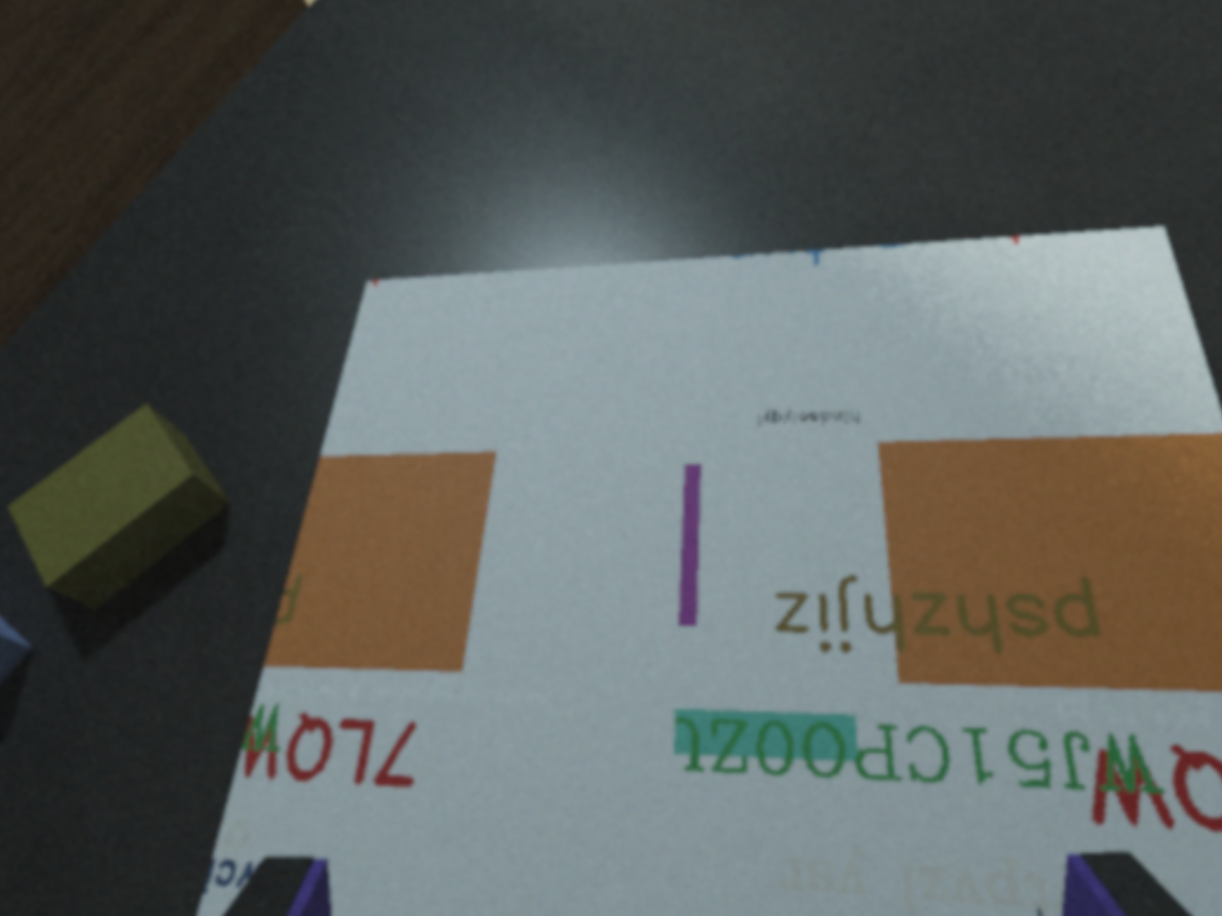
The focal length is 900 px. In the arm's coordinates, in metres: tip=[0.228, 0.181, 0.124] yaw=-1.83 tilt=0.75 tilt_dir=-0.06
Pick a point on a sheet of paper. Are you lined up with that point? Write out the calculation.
Sheet of paper: at (785, 622)
Going straight down, the gripper lands at: (724, 908)
Error right in the picture: about 0.016 m
Error up in the picture: about 0.052 m
Picture right, in the arm's axes = (cos(yaw), sin(yaw)) = (cos(-1.83), sin(-1.83)) = (-0.256, -0.967)
Picture up, in the arm's axes = (-sin(yaw), cos(yaw)) = (0.967, -0.256)
Move = error right * picture right + error up * picture up = 0.016 * (-0.256, -0.967) + 0.052 * (0.967, -0.256) = (0.046, -0.029) m
New position = tip + move = (0.228, 0.181) + (0.046, -0.029) = (0.274, 0.152) m
Distance to move = sqrt(0.046^2 + (-0.029)^2) = 0.054 m
Lined up (within 0.02 m)? 0.054 >= 0.02, so no
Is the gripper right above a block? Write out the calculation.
Block: at (116, 507)
Going straight down, the gripper lands at: (724, 908)
Error right in the picture: about -0.138 m
Error up in the picture: about 0.084 m
Picture right, in the arm's axes = (cos(yaw), sin(yaw)) = (cos(-1.83), sin(-1.83)) = (-0.256, -0.967)
Picture up, in the arm's axes = (-sin(yaw), cos(yaw)) = (0.967, -0.256)
Move = error right * picture right + error up * picture up = -0.138 * (-0.256, -0.967) + 0.084 * (0.967, -0.256) = (0.117, 0.112) m
New position = tip + move = (0.228, 0.181) + (0.117, 0.112) = (0.345, 0.293) m
Distance to move = sqrt(0.117^2 + 0.112^2) = 0.162 m
Lined up (within 0.02 m)? 0.162 >= 0.02, so no
